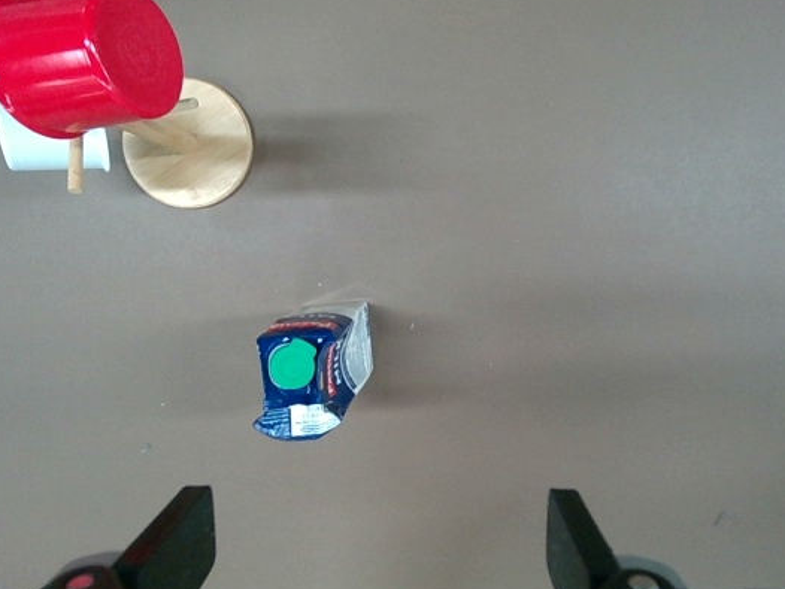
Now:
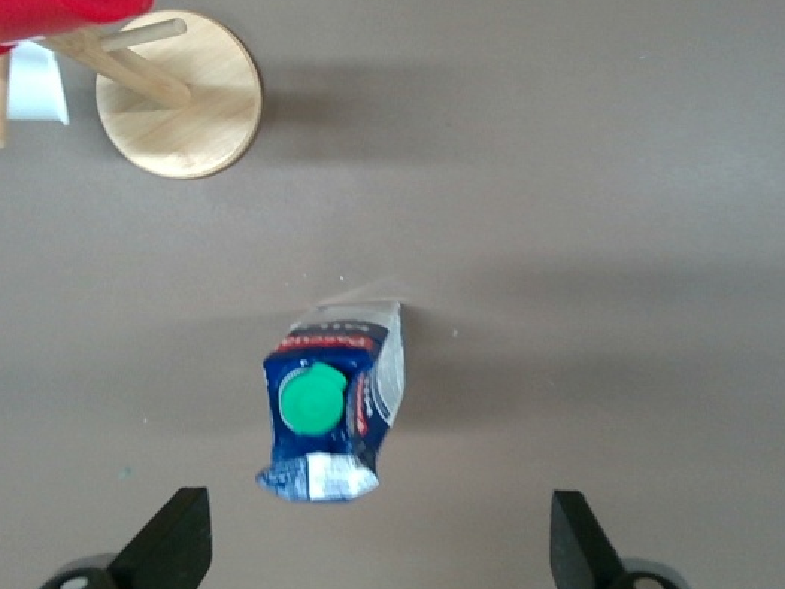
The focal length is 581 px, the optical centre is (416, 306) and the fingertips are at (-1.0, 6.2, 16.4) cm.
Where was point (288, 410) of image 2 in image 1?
[275, 373]
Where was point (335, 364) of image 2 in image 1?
[308, 339]
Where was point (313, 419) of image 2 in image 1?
[293, 378]
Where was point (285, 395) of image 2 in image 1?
[273, 362]
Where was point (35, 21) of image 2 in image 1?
[110, 118]
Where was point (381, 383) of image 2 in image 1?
[349, 363]
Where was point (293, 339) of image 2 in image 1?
[278, 324]
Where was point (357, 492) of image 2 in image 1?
[325, 430]
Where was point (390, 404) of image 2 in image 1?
[357, 380]
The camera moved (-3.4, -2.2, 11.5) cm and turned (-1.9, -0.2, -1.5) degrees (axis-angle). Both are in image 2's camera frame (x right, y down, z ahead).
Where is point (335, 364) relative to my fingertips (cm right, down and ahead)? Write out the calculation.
In image 1: (308, 339)
Lens distortion: small
Without the rotation = (308, 339) rotated by (1.9, 0.2, 1.5) degrees = (310, 317)
Parallax in y = 317 - 364 = -47 px
Pixels from centre = 317 - 306 = 11 px
Depth = (focal length × move down - pixels from centre × move ahead) / parallax = (581 × (-2.2) - 11 × 11.5) / (-47) = (-1278.2 - 126.5) / (-47) = -1404.7 / (-47) = 29.9 cm
Right of the camera = (x - centre x) × depth / focal length = (335 - 416) × 29.9 / 581 = -4.2 cm
Down from the camera = (y - centre y) × depth / focal length = (364 - 306) × 29.9 / 581 = 3.0 cm
From the fingertips = (right, down, depth) - fingertips = (-4.2, 3.0, 29.9) - (-1.0, 6.2, 16.4) = (-3.2, -3.2, 13.5) cm
Between the fingers? no
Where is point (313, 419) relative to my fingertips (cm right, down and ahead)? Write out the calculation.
In image 1: (293, 378)
Lens distortion: small
Without the rotation = (293, 378) rotated by (1.9, 0.2, 1.5) degrees = (294, 355)
Parallax in y = 355 - 419 = -64 px
Pixels from centre = 355 - 306 = 49 px
Depth = (focal length × move down - pixels from centre × move ahead) / parallax = (581 × (-2.2) - 49 × 11.5) / (-64) = (-1278.2 - 563.5) / (-64) = -1841.7 / (-64) = 28.8 cm
Right of the camera = (x - centre x) × depth / focal length = (313 - 416) × 28.8 / 581 = -5.1 cm
Down from the camera = (y - centre y) × depth / focal length = (419 - 306) × 28.8 / 581 = 5.6 cm
From the fingertips = (right, down, depth) - fingertips = (-5.1, 5.6, 28.8) - (-1.0, 6.2, 16.4) = (-4.1, -0.6, 12.4) cm
Between the fingers? no
